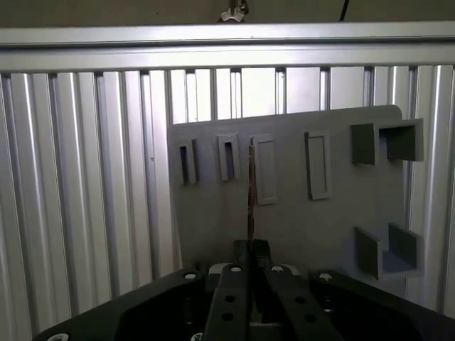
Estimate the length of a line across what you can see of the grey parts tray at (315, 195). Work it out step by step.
Physical span: about 20.5 cm
Opposite edges: (176, 208), (402, 192)
Apparent span = sqrt((402 - 176)^2 + (208 - 192)^2) = 227 px
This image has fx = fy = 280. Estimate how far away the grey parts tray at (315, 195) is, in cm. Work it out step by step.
Distance from the camera = focal length * physical span / apparent span = 280 * 20.5 / 227 = 25.3 cm
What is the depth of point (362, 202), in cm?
25.2
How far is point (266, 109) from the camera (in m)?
0.247
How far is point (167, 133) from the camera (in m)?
0.246
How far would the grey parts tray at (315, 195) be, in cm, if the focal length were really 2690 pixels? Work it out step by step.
Distance from the camera = focal length * physical span / apparent span = 2690 * 20.5 / 227 = 242.9 cm
